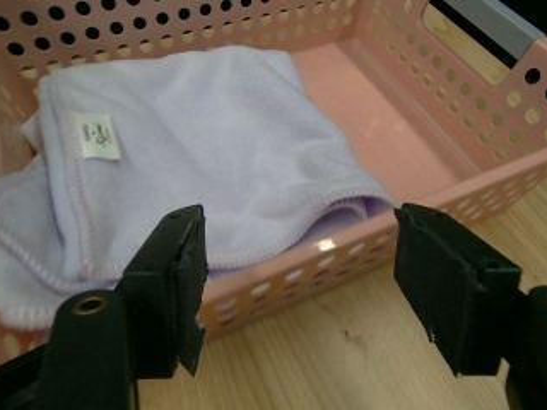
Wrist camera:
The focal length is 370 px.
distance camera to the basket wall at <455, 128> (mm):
258
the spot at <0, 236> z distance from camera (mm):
131
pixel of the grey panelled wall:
Not visible.
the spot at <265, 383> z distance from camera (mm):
178
